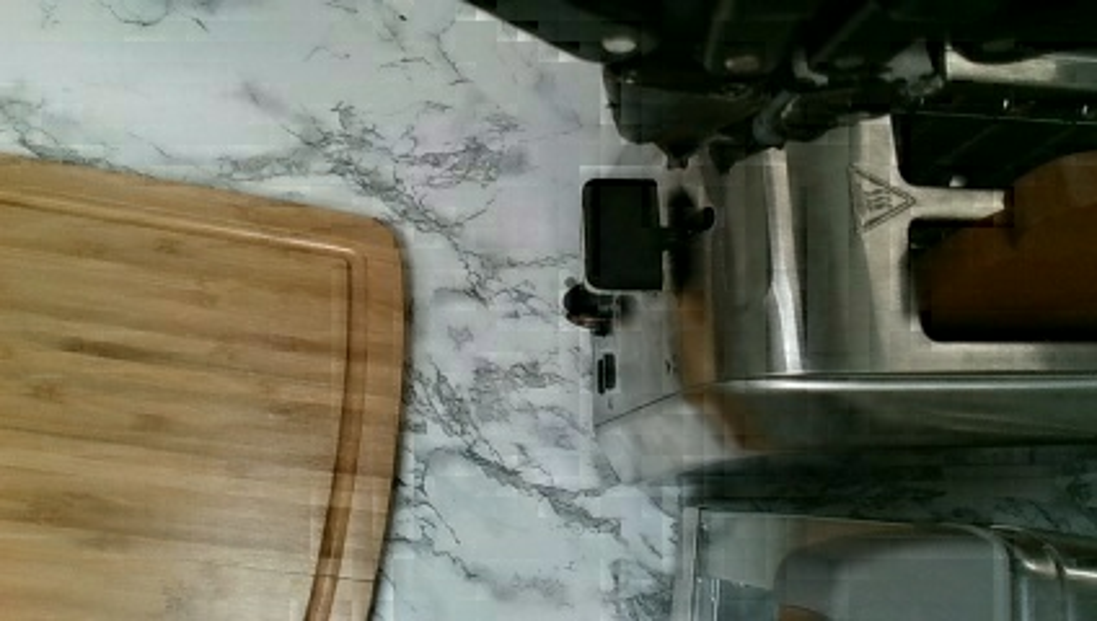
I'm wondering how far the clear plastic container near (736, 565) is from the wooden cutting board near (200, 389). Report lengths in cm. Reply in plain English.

Between the wooden cutting board near (200, 389) and the clear plastic container near (736, 565), the distance is 24.4 cm.

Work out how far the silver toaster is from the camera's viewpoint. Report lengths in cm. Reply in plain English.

The distance from the camera to the silver toaster is 24.1 cm.

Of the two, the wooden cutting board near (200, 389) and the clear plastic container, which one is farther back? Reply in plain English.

Of the wooden cutting board near (200, 389) and the clear plastic container, the one sitting further away is the wooden cutting board.

